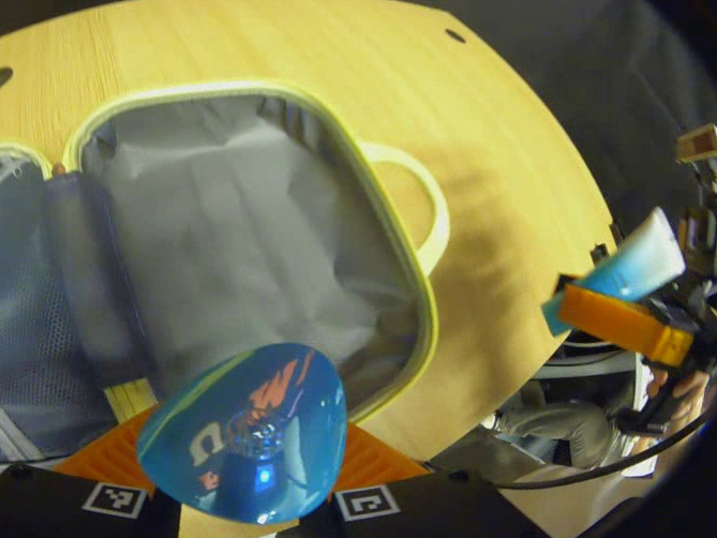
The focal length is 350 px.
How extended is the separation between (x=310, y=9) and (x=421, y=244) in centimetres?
50.5

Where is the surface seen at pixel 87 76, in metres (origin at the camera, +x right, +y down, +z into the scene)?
(-0.295, -0.269, 0.248)

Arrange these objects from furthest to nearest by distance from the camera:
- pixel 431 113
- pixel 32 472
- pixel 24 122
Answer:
pixel 431 113
pixel 24 122
pixel 32 472

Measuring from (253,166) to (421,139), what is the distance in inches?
10.23

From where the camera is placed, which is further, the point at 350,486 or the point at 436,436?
the point at 436,436

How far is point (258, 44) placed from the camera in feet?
1.212

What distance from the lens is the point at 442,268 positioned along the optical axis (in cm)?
39.3

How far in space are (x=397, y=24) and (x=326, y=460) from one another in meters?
0.791

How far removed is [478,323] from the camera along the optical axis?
0.403 meters

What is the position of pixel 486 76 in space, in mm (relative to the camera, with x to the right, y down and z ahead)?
(339, -470, 636)

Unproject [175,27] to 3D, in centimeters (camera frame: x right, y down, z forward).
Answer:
(-21.7, -39.3, 31.7)

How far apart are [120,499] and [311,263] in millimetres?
259

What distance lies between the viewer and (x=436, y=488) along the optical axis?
0.074 meters

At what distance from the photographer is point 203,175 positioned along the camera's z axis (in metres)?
0.270

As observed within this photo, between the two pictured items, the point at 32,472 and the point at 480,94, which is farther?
the point at 480,94

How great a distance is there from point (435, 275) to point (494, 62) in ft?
2.460

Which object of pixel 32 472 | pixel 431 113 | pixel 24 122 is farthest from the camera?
pixel 431 113

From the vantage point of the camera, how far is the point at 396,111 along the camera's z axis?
439 mm

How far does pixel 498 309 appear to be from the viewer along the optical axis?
427 mm

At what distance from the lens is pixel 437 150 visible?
0.453 m

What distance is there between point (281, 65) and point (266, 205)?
25.4 centimetres

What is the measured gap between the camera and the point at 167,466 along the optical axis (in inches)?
2.57

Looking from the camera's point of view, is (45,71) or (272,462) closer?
(272,462)
